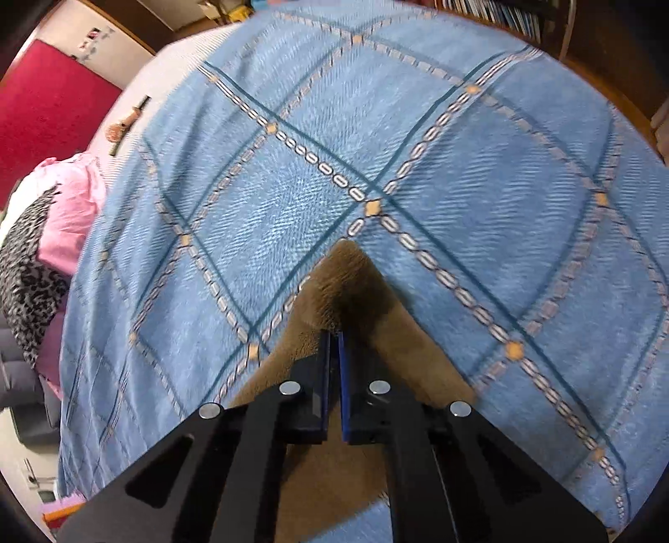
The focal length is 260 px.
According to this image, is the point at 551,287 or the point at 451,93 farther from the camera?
the point at 451,93

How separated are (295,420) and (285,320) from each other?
0.10 meters

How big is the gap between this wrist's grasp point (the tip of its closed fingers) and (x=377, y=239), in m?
0.06

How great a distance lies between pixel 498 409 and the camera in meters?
0.11

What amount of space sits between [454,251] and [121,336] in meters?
0.34

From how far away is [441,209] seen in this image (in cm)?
13.4

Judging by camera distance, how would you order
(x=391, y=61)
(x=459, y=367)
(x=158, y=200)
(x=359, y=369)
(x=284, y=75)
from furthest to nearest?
(x=158, y=200) > (x=284, y=75) > (x=391, y=61) > (x=459, y=367) > (x=359, y=369)

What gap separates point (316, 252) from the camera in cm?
15.7

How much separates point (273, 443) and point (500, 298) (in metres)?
0.13

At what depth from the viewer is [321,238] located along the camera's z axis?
0.16 metres

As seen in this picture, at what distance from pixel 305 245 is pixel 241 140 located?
0.385ft

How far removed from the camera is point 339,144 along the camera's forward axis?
0.16 meters

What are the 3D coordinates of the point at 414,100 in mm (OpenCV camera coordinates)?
(58, -121, 143)

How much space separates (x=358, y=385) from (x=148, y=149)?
1.091 feet

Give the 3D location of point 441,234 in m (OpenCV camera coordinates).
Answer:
(0.061, -0.022, 0.133)

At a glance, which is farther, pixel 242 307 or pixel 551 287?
pixel 242 307

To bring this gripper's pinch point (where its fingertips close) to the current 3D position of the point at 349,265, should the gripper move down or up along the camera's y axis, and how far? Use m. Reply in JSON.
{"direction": "up", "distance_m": 0.041}

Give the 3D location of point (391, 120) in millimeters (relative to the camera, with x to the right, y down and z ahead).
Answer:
(40, -104, 148)

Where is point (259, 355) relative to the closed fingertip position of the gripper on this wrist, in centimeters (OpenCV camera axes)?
(-5.0, 1.9, 3.4)

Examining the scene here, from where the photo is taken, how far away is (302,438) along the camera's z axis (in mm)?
63

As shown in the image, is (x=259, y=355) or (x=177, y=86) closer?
(x=259, y=355)

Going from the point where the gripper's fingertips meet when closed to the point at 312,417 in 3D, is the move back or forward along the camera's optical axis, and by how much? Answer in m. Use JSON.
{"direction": "back", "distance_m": 0.062}

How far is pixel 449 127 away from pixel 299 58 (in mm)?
158

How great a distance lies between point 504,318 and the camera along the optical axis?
11.6 cm

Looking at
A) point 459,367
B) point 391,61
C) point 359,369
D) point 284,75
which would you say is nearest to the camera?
point 359,369

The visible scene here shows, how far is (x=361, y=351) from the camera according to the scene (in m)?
0.10

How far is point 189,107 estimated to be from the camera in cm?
21.0
